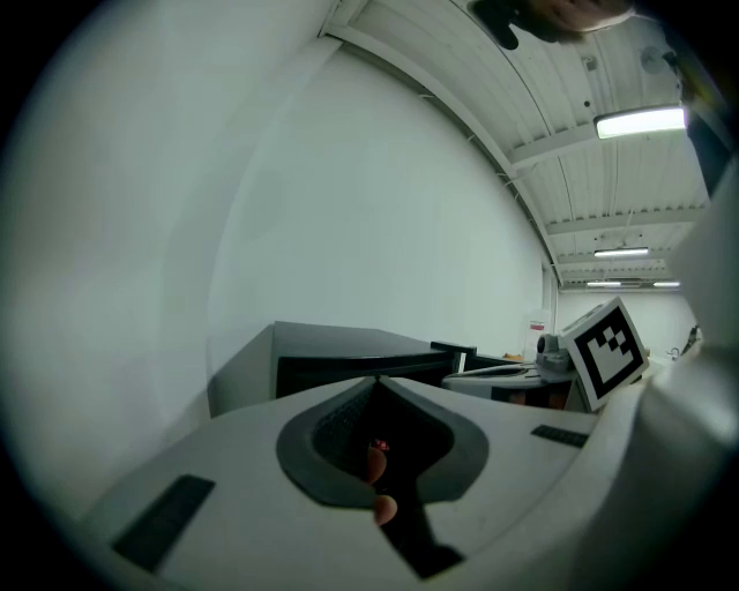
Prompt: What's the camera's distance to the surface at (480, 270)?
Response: 109.0cm.

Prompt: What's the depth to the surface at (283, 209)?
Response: 48.5cm.

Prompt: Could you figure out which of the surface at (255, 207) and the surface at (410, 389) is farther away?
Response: The surface at (255, 207).

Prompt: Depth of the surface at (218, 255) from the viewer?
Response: 38.7cm.

